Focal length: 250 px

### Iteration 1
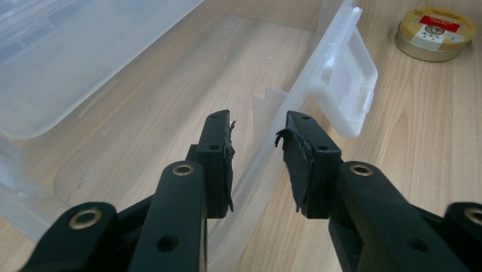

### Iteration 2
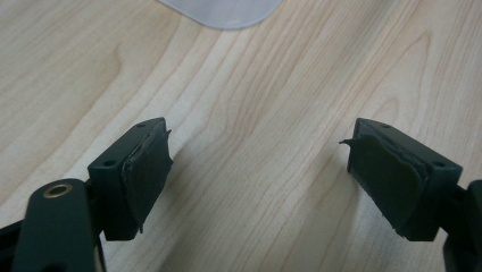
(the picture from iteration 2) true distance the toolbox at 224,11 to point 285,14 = 3 centimetres.
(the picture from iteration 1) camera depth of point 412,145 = 21 centimetres.
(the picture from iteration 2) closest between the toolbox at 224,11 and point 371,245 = Point 371,245.
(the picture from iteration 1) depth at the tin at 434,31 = 26 centimetres.
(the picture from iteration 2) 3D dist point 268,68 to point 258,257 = 9 centimetres.
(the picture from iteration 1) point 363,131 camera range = 22 centimetres.
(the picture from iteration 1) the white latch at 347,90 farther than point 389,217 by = 11 centimetres.
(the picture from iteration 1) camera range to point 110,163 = 22 centimetres.
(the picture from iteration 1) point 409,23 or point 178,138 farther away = Point 409,23.
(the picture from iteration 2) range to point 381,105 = 12 centimetres.
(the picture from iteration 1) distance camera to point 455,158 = 20 centimetres.
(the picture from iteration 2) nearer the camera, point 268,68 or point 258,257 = Point 258,257.
